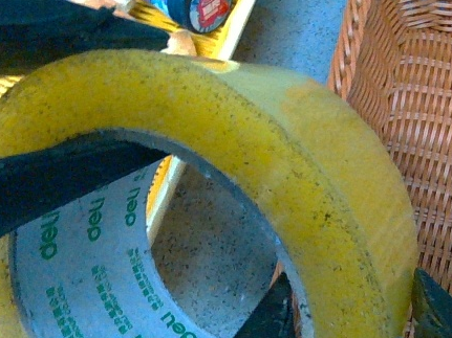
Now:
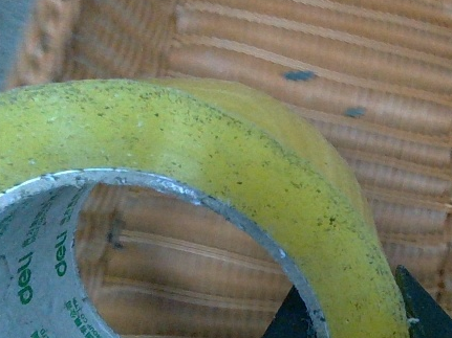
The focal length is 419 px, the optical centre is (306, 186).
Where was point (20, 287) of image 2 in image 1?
hidden
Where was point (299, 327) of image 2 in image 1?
on the gripper
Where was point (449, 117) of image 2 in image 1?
out of view
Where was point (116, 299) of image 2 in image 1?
hidden
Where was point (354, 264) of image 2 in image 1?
moved
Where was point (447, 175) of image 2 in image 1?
out of view
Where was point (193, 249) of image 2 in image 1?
hidden
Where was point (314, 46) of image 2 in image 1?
out of view
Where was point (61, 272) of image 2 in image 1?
hidden
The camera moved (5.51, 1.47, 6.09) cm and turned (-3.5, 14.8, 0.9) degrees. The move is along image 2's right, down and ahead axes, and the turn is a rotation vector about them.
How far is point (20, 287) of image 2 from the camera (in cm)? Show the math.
In image 1: hidden, so can't triangulate
Depth: about 10.2 cm
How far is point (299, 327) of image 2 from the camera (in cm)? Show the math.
In image 1: it moves with the camera, so can't triangulate
Depth: about 7.7 cm
